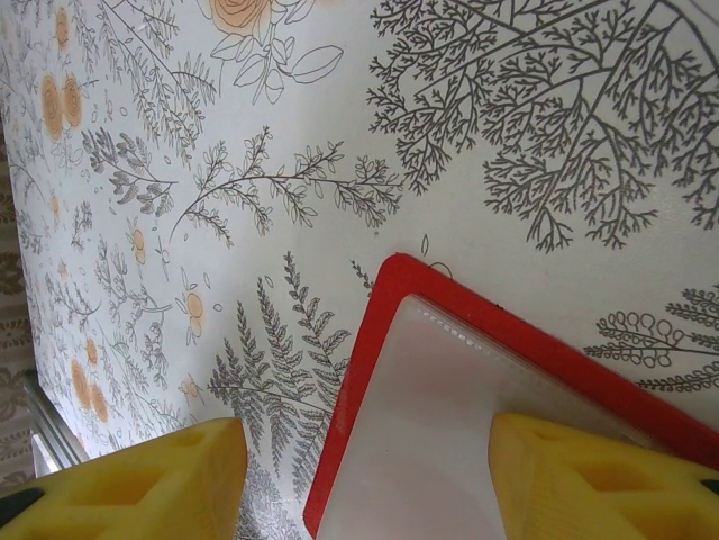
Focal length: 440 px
1. camera to pixel x=376, y=228 distance pls
Give it in m. Just the number.
0.116
2. Distance of pixel x=28, y=350 from the lens (m)? Just the number.
0.495
3. Work out how much farther pixel x=33, y=46 lies from the camera than pixel x=336, y=334 does. Give it in m. Just the number.
0.151
